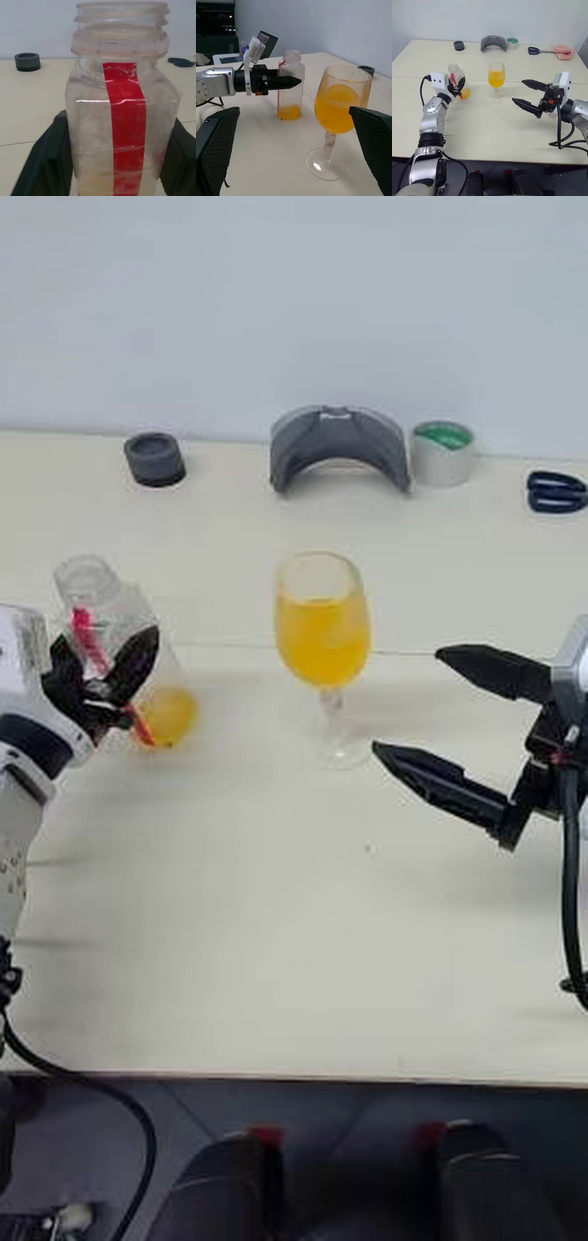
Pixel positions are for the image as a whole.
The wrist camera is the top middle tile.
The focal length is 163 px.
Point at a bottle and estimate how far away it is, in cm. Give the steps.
Position in the image: (290, 91)
Opposite edges: (290, 119), (292, 50)
Size in the image = √((292 - 290)² + (119 - 50)²) = 69 px
Physical size ≈ 16.7 cm
Distance from the camera = focal length × physical size / size in the image = 163 × 16.7 / 69 = 39.5 cm
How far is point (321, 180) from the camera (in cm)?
27.4
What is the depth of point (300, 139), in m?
0.354
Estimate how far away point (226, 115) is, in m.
0.082
